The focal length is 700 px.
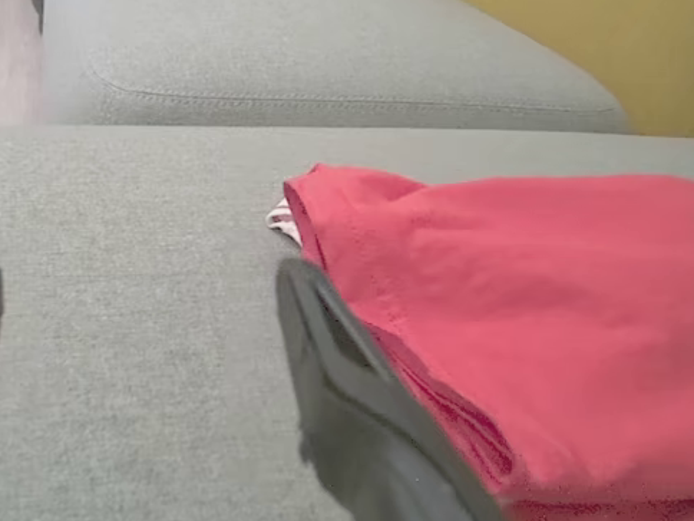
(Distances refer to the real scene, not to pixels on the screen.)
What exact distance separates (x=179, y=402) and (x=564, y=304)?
124 mm

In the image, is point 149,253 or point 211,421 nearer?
point 211,421

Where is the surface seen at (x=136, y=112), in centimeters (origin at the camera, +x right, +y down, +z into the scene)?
(-17.1, -12.4, 56.0)

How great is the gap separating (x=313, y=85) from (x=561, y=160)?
23.7cm

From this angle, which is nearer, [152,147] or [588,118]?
[152,147]

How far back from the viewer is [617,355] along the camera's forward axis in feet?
0.771

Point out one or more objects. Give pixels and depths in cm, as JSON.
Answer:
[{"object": "garment", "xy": [637, 339], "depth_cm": 24.0}]

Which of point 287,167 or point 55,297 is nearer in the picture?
point 55,297

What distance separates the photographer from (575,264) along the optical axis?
0.255 meters

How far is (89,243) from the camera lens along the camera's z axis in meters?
0.266

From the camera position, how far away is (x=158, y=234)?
28.2 centimetres

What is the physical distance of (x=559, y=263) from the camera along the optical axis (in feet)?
0.831

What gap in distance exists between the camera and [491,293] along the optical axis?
24.5 cm

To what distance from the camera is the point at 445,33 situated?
2.520 feet

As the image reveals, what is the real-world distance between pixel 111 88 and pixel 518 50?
17.39 inches

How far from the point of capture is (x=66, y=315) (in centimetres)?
22.8

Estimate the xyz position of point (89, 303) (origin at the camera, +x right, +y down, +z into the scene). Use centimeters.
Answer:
(-8.9, 1.6, 23.6)

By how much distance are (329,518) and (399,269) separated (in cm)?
8.6
